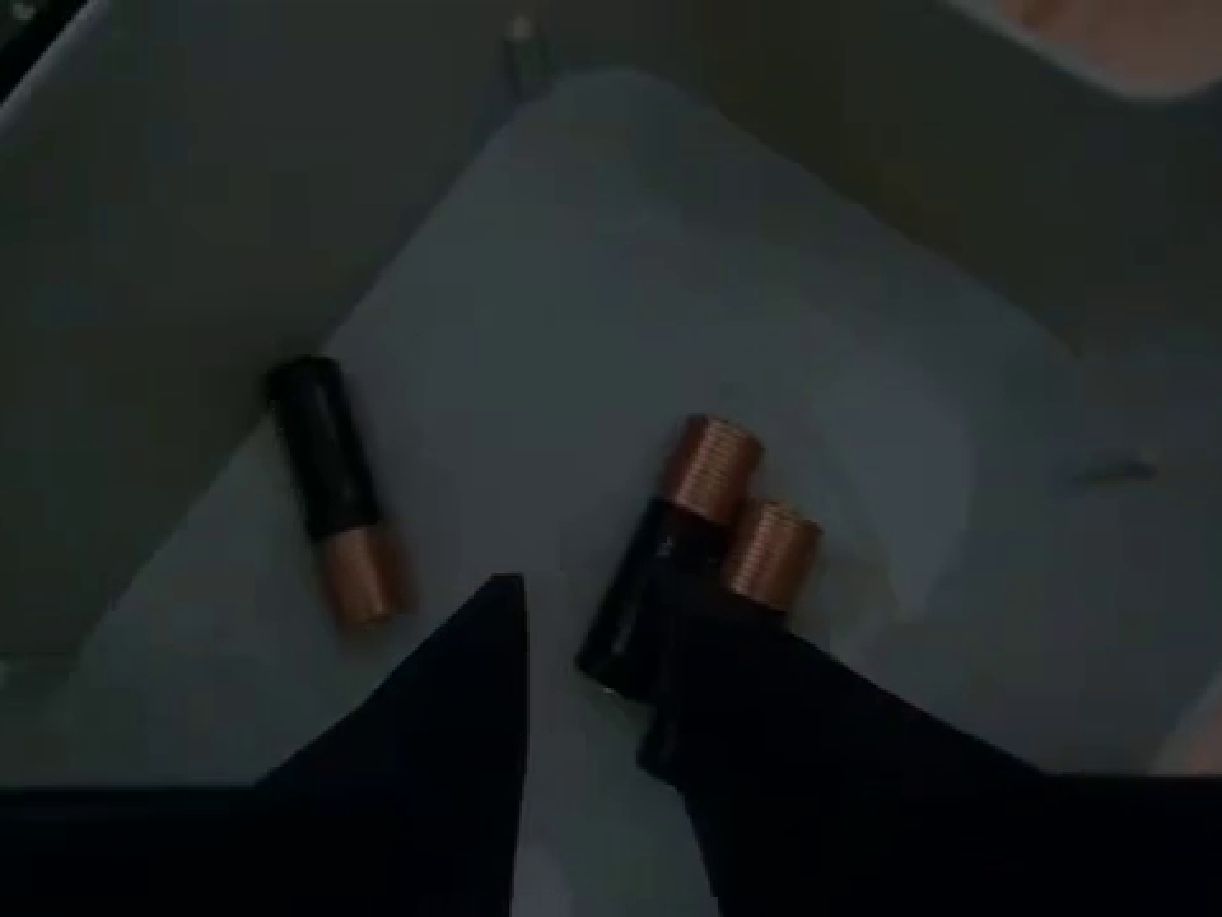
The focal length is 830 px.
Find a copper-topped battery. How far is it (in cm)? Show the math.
Pixel: (777, 536)
Edges: (752, 600), (788, 511)
Size in pixels = √((788 − 752)² + (600 − 511)²) = 96 px
True size ≈ 1.6 cm
Distance from the camera = focal length × true size ÷ size in pixels = 830 × 1.6 ÷ 96 = 13.8 cm
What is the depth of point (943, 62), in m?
0.113
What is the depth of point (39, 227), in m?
0.095
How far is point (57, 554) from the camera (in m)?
0.134
